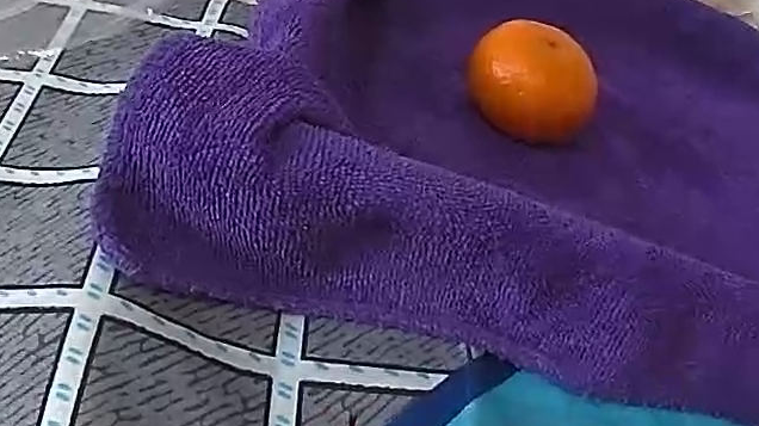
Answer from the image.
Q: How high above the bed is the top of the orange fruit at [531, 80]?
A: Approximately 3.4 centimetres
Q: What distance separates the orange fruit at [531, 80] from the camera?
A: Approximately 20.5 centimetres
